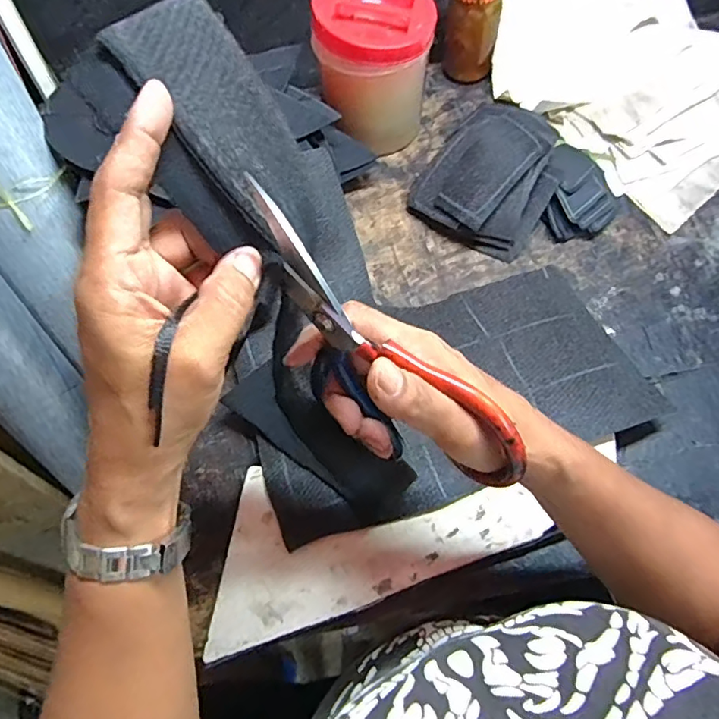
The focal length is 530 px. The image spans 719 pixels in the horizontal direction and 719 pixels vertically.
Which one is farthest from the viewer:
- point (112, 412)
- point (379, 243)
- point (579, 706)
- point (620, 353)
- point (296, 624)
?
point (379, 243)

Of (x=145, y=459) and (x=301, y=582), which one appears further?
(x=301, y=582)

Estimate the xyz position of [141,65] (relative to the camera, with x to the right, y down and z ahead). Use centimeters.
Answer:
(-8.7, -11.7, 21.2)

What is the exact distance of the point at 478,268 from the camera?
1.808 ft

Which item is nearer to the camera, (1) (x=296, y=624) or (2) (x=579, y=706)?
(2) (x=579, y=706)

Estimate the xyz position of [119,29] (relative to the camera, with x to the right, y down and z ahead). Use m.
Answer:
(-0.094, -0.129, 0.209)

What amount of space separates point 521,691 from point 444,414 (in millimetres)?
144

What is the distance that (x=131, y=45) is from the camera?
211 mm

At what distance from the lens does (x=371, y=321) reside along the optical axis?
0.887ft

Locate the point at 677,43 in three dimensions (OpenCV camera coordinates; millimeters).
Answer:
(379, -376, 633)

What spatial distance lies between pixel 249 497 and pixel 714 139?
0.628m

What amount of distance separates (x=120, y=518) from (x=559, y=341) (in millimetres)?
391

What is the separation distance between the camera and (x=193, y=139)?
220mm

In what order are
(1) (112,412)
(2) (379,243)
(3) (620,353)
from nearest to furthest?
(1) (112,412), (3) (620,353), (2) (379,243)

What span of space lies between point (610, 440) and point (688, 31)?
1.767 ft

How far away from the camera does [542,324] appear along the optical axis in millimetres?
493

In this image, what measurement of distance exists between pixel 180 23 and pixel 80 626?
25.4cm

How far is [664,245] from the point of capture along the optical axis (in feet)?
1.806

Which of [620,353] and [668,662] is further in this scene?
[620,353]

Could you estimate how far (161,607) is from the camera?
24.6 centimetres

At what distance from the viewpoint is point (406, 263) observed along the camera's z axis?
1.831 feet

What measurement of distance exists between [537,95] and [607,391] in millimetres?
381

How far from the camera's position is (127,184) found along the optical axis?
0.201 m
